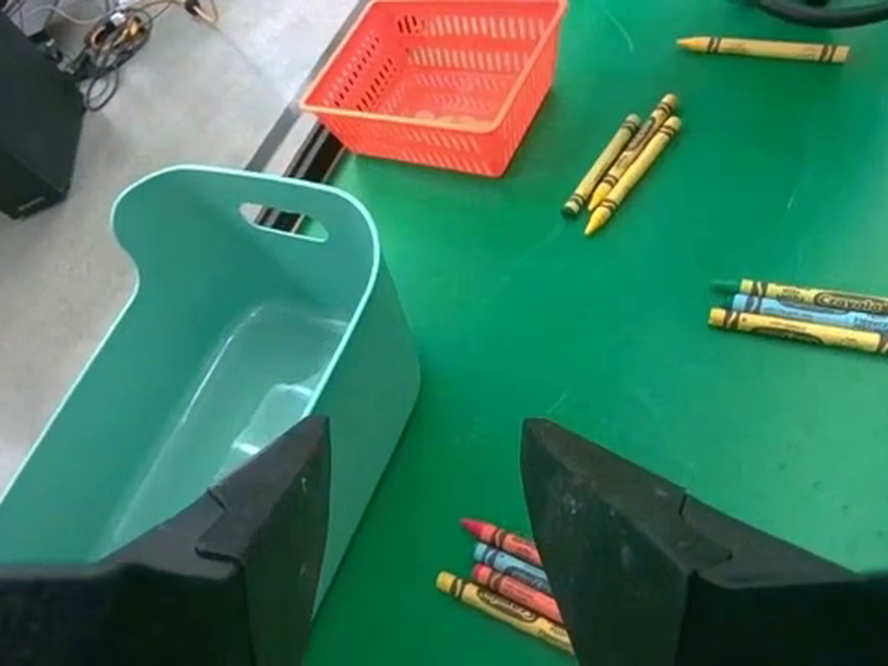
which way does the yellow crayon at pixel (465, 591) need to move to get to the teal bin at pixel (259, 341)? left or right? left
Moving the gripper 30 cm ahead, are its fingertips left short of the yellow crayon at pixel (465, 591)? no
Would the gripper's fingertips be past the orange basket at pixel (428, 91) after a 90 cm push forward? yes
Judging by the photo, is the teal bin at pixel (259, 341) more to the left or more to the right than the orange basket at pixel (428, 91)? left
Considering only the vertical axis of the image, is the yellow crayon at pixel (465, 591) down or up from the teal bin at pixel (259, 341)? down
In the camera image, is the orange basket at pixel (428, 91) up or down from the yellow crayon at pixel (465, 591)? up
